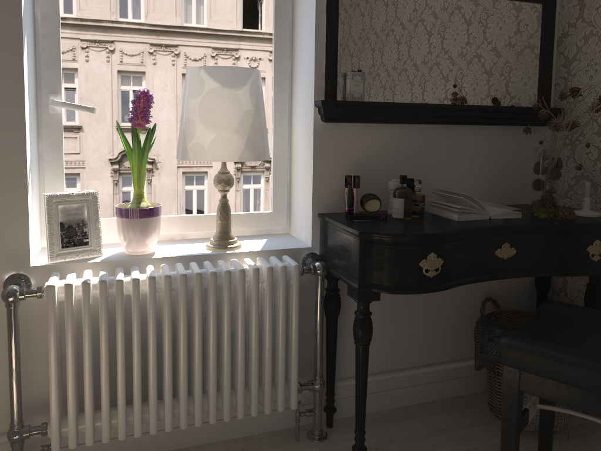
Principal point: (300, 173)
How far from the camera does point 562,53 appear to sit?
2.22 meters

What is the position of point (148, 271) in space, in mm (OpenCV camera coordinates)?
(-487, 314, 1663)

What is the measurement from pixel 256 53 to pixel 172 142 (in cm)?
48

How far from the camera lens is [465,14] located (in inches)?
81.8

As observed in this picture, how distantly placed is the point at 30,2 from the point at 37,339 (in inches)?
43.4

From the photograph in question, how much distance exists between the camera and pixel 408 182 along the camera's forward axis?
1984 mm

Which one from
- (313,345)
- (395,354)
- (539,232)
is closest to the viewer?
(539,232)

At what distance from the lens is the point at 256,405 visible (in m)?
1.76

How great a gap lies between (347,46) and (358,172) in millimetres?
478

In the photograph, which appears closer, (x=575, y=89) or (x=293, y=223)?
(x=575, y=89)

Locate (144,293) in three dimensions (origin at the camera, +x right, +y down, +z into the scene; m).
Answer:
(-0.50, 0.38, 1.65)

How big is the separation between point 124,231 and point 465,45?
4.89 ft

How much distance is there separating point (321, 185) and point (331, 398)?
0.81 m

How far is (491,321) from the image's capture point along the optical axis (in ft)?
6.74

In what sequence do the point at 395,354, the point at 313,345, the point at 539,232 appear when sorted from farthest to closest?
the point at 395,354 → the point at 313,345 → the point at 539,232

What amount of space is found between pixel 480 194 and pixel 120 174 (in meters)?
1.46

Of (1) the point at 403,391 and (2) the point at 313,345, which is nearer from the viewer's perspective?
(2) the point at 313,345

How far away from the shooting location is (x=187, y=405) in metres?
1.68

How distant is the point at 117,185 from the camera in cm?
194

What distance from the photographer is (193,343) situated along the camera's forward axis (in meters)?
1.71

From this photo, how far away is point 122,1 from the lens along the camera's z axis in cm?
189

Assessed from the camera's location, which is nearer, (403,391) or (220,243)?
(220,243)

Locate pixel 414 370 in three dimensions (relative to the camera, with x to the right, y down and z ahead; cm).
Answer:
(47, 81, 214)
